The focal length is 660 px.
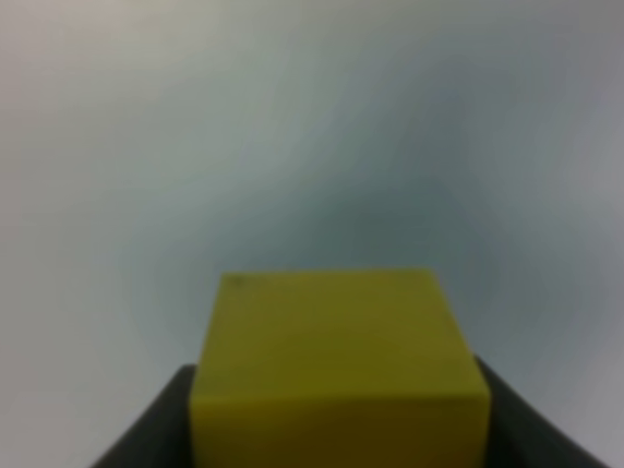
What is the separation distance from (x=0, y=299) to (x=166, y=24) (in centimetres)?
10.3

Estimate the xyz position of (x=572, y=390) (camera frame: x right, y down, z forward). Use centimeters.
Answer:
(4.0, 2.4, 10.4)

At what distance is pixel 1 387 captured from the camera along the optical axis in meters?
0.228

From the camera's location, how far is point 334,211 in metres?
0.221

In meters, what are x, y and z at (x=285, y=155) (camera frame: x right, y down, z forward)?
(-0.009, -0.025, 0.212)

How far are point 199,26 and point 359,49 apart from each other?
1.92 inches

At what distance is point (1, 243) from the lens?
0.210m

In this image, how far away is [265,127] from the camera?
20.8cm

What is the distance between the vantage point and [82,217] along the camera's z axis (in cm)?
21.1

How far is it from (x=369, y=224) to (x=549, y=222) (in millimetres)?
63

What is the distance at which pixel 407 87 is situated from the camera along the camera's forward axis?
0.210 metres

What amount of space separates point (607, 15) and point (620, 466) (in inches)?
6.42

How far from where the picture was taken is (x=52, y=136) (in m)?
0.201

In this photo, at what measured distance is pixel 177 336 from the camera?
0.229 metres

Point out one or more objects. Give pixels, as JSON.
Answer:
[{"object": "yellow block", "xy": [339, 378]}]
